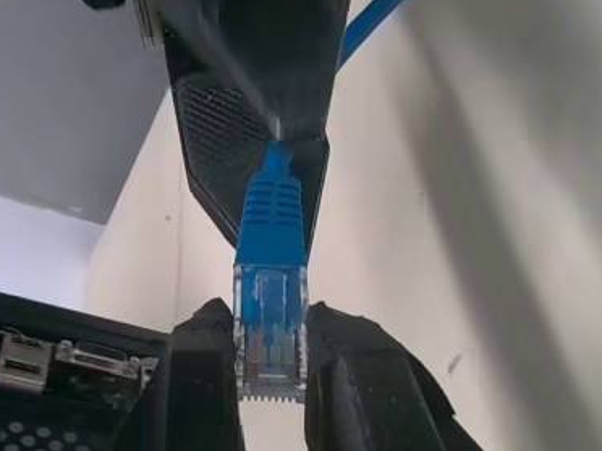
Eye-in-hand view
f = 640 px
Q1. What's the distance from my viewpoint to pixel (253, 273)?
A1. roughly 3.7 in

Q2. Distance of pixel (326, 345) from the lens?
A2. roughly 3.3 in

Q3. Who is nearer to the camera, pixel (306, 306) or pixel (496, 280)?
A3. pixel (306, 306)

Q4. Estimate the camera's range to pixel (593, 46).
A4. roughly 6.4 in

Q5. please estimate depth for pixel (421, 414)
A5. roughly 2.7 in

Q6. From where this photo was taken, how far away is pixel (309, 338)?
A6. roughly 3.5 in

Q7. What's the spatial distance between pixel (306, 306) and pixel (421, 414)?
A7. roughly 1.1 in

